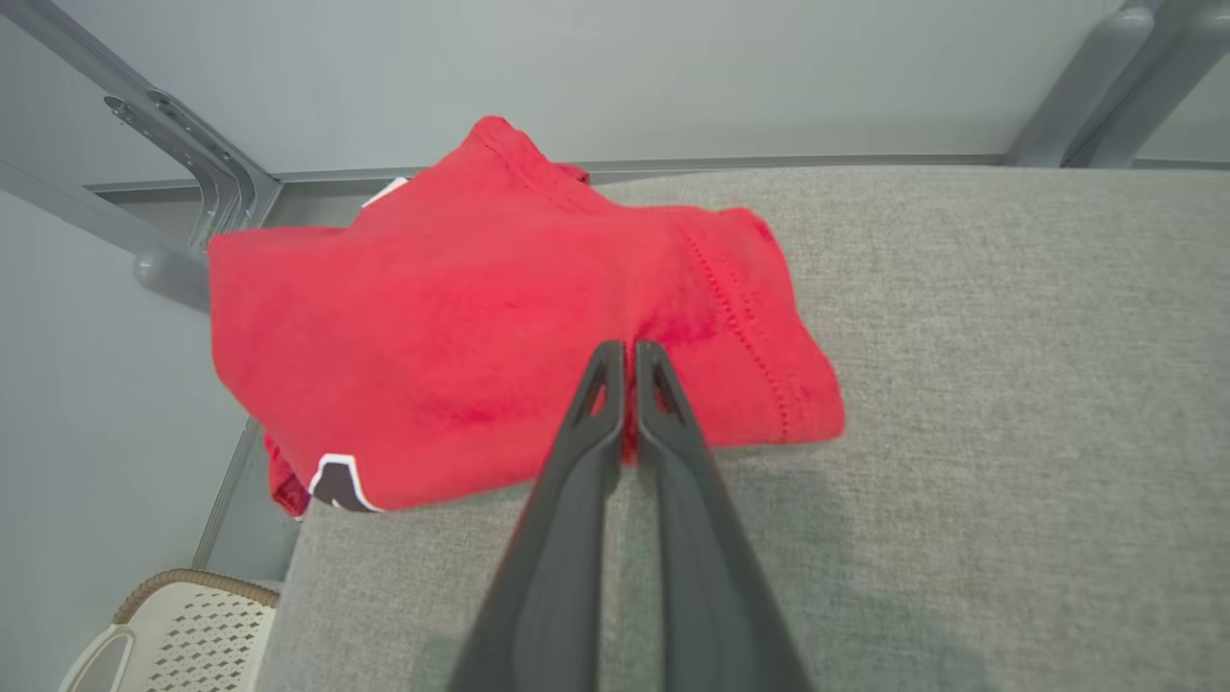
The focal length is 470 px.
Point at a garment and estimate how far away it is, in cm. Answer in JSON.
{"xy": [432, 317], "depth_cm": 15.5}
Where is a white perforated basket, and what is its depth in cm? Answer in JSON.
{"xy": [164, 625], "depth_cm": 42.0}
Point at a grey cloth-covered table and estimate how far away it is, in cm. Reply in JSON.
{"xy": [961, 384], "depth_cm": 13.0}
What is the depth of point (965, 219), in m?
0.159
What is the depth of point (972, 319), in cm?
13.9
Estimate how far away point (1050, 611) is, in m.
0.103
